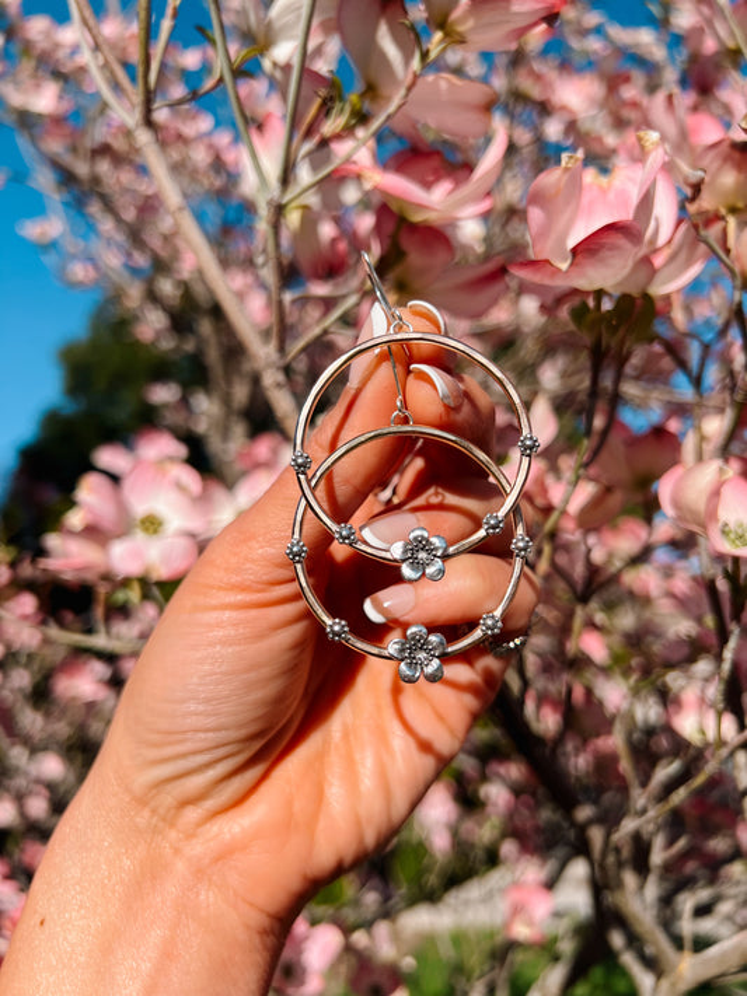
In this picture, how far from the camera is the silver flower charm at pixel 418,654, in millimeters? Around 211 millimeters.
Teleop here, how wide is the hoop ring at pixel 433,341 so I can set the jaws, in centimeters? Around 4.4 centimeters.
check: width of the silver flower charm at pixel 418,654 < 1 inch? Yes.
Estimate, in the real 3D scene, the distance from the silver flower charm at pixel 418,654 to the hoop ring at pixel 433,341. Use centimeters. Around 6.1 centimeters.
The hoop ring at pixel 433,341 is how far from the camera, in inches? Around 7.8 inches.
